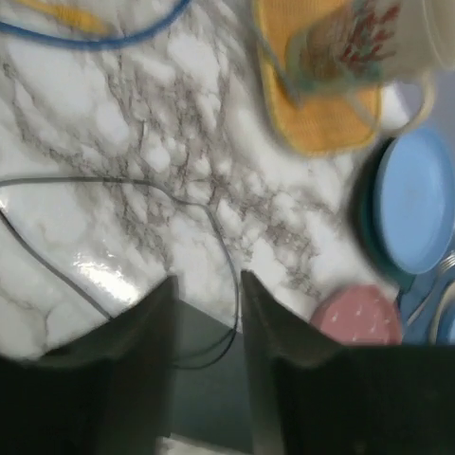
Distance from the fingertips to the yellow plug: 22.7 centimeters.
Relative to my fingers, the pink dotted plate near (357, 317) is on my right.
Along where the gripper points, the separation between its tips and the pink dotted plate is 13.7 centimeters.
